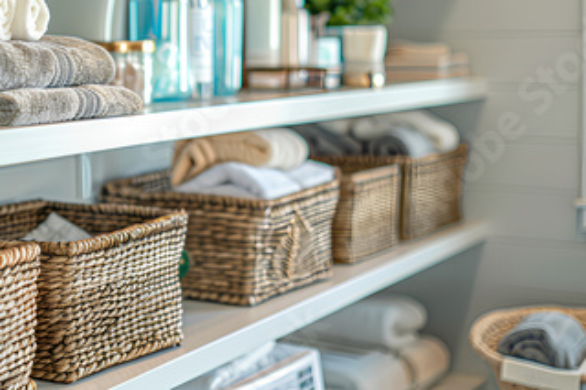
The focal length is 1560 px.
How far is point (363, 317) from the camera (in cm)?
274.7
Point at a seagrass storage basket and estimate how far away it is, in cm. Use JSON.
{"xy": [90, 279], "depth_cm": 182.1}
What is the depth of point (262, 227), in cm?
215.1
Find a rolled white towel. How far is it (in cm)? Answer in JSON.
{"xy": [368, 323], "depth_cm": 273.1}
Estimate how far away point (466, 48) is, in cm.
288.0
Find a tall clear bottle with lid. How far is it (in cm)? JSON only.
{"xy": [163, 24], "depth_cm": 212.2}
